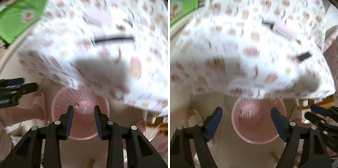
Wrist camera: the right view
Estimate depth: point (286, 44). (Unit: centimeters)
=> Approximately 19 centimeters.
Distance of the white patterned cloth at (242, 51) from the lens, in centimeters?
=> Its depth is about 14 centimeters.
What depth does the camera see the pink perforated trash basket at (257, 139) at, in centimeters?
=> The camera is 29 centimeters from the pink perforated trash basket at (257, 139).
